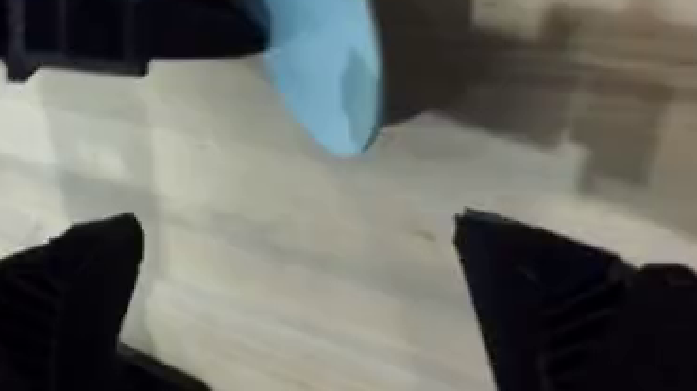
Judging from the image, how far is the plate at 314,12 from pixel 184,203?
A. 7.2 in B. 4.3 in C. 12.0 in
A.
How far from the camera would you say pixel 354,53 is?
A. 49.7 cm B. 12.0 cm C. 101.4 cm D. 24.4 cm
D.
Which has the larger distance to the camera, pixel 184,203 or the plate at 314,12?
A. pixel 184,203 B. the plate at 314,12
A.
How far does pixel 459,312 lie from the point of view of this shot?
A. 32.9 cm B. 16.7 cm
A.
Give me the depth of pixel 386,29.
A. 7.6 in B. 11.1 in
B.
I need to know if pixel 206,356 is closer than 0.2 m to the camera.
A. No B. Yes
A.
